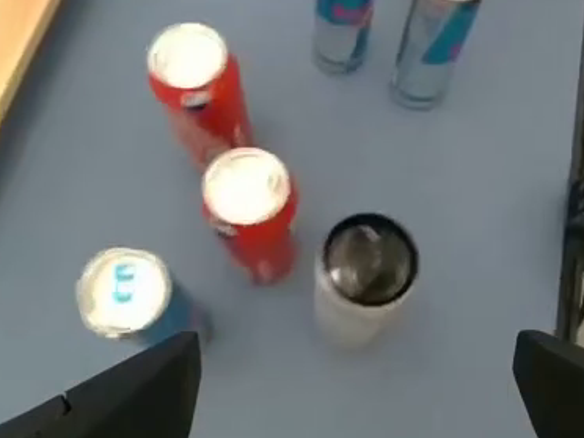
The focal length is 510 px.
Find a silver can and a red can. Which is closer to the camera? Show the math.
Silver can: at (366, 259), depth ~ 28.4 cm
Red can: at (189, 58), depth ~ 35.1 cm
Comparison: 28.4 < 35.1
Closer: silver can
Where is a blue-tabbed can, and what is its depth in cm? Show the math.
Location: (451, 24)
Opposite edges: (403, 30), (461, 46)
Apparent span = sqrt((461 - 403)**2 + (46 - 30)**2) = 60 px
Real span ~ 4.9 cm
Distance from the camera = focal length * real span / apparent span = 510 * 4.9 / 60 = 41.6 cm
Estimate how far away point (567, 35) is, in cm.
51.9
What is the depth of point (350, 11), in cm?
42.8
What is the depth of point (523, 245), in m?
0.46
